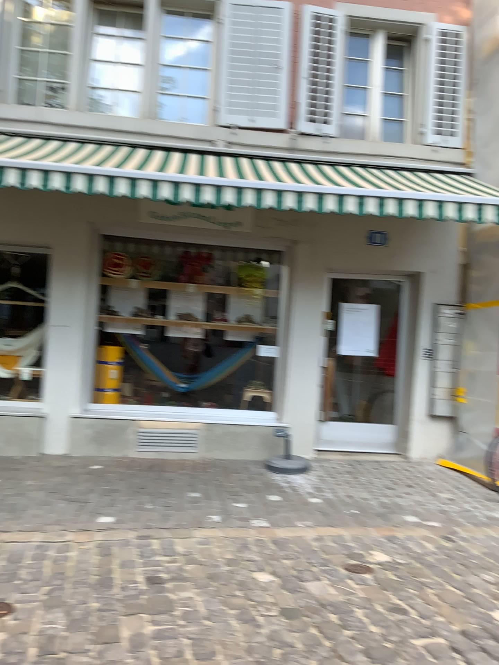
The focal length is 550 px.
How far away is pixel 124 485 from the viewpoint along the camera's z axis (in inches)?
190

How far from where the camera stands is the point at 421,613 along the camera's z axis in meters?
2.82

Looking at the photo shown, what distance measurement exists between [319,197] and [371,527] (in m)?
2.61

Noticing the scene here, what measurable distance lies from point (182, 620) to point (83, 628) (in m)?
0.45

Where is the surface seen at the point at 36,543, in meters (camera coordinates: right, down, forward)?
(-1.36, 1.40, 3.56)

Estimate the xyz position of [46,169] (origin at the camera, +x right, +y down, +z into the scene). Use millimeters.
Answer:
(-1606, -1246, 4418)

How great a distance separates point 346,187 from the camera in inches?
188

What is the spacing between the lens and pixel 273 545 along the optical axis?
3625mm

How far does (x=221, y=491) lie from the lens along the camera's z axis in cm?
481

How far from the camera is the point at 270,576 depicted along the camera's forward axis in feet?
10.4

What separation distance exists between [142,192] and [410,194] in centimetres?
224

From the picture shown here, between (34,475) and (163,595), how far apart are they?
99.5 inches

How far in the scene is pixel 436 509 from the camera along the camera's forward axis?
4492mm

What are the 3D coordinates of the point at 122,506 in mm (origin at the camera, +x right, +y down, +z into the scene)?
(-975, 1400, 4281)

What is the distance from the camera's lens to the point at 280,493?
480 cm

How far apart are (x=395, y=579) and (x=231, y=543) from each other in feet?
3.46

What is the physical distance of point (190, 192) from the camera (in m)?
4.55
